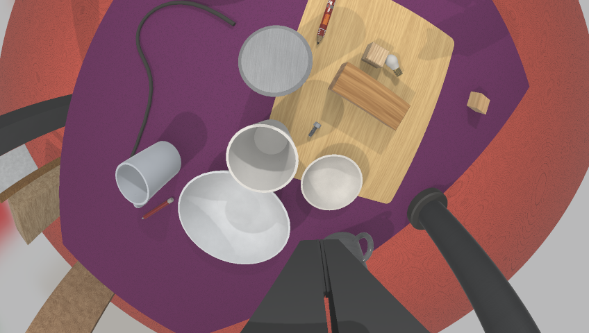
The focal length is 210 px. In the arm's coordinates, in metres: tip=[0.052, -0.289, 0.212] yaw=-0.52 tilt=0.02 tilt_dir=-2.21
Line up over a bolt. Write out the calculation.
Bolt: pixel (314, 128)
Spot straight below the gripper: (303, 127)
Error right in the image: about 0.017 m
Error up in the image: about 0.001 m
Image right, in the arm's axes = (cos(yaw), sin(yaw)) = (cos(-0.52), sin(-0.52)) = (0.868, -0.497)
Image up, in the arm's axes = (-sin(yaw), cos(yaw)) = (0.497, 0.868)
Move = error right * image right + error up * image up = 0.017 * (0.868, -0.497) + 0.001 * (0.497, 0.868) = (0.015, -0.008) m
New position = tip + move = (0.052, -0.289) + (0.015, -0.008) = (0.067, -0.297) m
Length of the move = sqrt(0.015^2 + (-0.008)^2) = 0.017 m
Lined up to begin with (within 0.02 m)? 0.017 < 0.02, so yes
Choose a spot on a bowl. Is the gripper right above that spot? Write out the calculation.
Bowl: pixel (331, 182)
Spot straight below the gripper: (303, 127)
Error right in the image: about 0.047 m
Error up in the image: about -0.088 m
Image right, in the arm's axes = (cos(yaw), sin(yaw)) = (cos(-0.52), sin(-0.52)) = (0.868, -0.497)
Image up, in the arm's axes = (-sin(yaw), cos(yaw)) = (0.497, 0.868)
Move = error right * image right + error up * image up = 0.047 * (0.868, -0.497) + (-0.088) * (0.497, 0.868) = (-0.003, -0.100) m
New position = tip + move = (0.052, -0.289) + (-0.003, -0.100) = (0.049, -0.389) m
Length of the move = sqrt((-0.003)^2 + (-0.100)^2) = 0.100 m
Lined up (within 0.02 m)? 0.100 >= 0.02, so no
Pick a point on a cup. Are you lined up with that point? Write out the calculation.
Cup: pixel (262, 157)
Spot straight below the gripper: (303, 127)
Error right in the image: about -0.060 m
Error up in the image: about -0.040 m
Image right, in the arm's axes = (cos(yaw), sin(yaw)) = (cos(-0.52), sin(-0.52)) = (0.868, -0.497)
Image up, in the arm's axes = (-sin(yaw), cos(yaw)) = (0.497, 0.868)
Move = error right * image right + error up * image up = -0.060 * (0.868, -0.497) + (-0.040) * (0.497, 0.868) = (-0.072, -0.005) m
New position = tip + move = (0.052, -0.289) + (-0.072, -0.005) = (-0.020, -0.294) m
Length of the move = sqrt((-0.072)^2 + (-0.005)^2) = 0.072 m
Lined up (within 0.02 m)? 0.072 >= 0.02, so no
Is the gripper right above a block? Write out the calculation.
Block: pixel (369, 95)
Spot straight below the gripper: (303, 127)
Error right in the image: about 0.084 m
Error up in the image: about 0.054 m
Image right, in the arm's axes = (cos(yaw), sin(yaw)) = (cos(-0.52), sin(-0.52)) = (0.868, -0.497)
Image up, in the arm's axes = (-sin(yaw), cos(yaw)) = (0.497, 0.868)
Move = error right * image right + error up * image up = 0.084 * (0.868, -0.497) + 0.054 * (0.497, 0.868) = (0.100, 0.005) m
New position = tip + move = (0.052, -0.289) + (0.100, 0.005) = (0.152, -0.284) m
Length of the move = sqrt(0.100^2 + 0.005^2) = 0.100 m
Lined up (within 0.02 m)? 0.100 >= 0.02, so no
